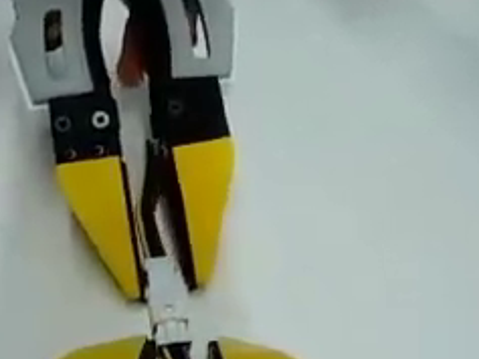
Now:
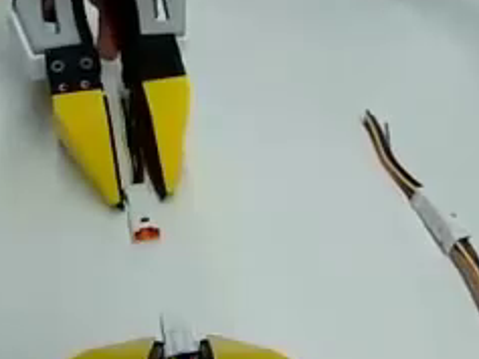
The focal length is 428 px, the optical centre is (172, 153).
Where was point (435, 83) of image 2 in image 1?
[297, 92]
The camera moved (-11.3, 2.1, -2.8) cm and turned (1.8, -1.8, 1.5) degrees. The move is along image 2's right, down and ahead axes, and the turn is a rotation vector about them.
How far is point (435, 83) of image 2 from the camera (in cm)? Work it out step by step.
Match in image 1: (297, 92)
Lens distortion: too large to triangulate
Depth by eye: about 26.9 cm
